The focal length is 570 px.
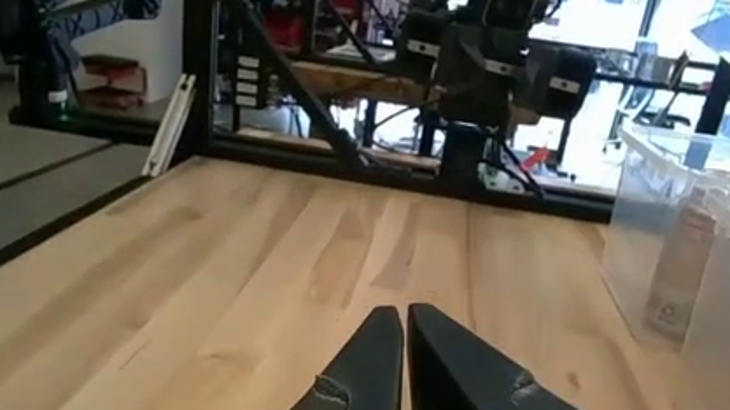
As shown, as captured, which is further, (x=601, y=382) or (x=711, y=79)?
(x=711, y=79)

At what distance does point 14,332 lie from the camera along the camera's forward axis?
376 mm

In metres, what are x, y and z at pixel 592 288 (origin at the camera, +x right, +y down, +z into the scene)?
(0.230, 0.084, 0.569)

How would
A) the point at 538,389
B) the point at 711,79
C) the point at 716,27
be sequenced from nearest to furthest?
the point at 538,389 < the point at 711,79 < the point at 716,27

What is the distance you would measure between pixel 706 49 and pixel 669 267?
4.217 m

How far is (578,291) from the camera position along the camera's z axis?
0.555 meters

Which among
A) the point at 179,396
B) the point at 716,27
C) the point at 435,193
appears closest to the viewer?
the point at 179,396

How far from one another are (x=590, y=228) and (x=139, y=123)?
65.4cm

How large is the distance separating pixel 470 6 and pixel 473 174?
235 millimetres

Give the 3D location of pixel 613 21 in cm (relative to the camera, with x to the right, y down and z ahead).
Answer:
(173.9, -127.3, 403.8)

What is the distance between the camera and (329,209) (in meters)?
0.687

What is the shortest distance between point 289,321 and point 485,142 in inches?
16.04

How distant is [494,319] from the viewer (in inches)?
18.98

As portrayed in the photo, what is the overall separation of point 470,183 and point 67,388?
0.549 m

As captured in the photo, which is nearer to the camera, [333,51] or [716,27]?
[333,51]

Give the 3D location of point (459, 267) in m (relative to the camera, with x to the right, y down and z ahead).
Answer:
(0.097, 0.064, 0.578)

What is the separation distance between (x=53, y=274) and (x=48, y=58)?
0.460 m

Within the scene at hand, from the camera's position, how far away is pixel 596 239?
71.2 cm

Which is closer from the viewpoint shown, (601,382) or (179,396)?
(179,396)

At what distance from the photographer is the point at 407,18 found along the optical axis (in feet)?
1.868

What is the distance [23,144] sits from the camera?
790mm

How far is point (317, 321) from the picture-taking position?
0.442m

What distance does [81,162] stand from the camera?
725mm
